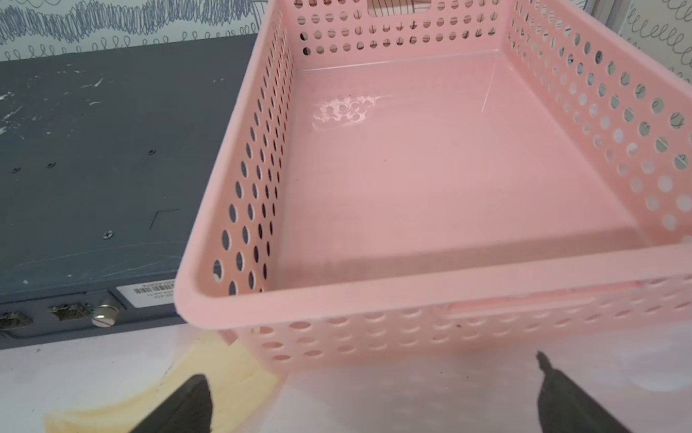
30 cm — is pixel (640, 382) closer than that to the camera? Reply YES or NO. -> YES
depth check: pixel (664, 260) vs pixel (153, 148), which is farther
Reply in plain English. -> When pixel (664, 260) and pixel (153, 148) are compared by camera distance, the farther is pixel (153, 148).
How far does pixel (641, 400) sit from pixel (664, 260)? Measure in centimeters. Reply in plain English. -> The straight-line distance between pixel (664, 260) and pixel (641, 400) is 8.8 cm.
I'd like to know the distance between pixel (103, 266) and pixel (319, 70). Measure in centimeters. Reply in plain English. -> The 3D distance between pixel (103, 266) and pixel (319, 70) comes to 28.4 cm.
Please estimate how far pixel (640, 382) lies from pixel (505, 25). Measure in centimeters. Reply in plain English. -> The vector from pixel (640, 382) to pixel (505, 25) has a length of 33.8 cm.
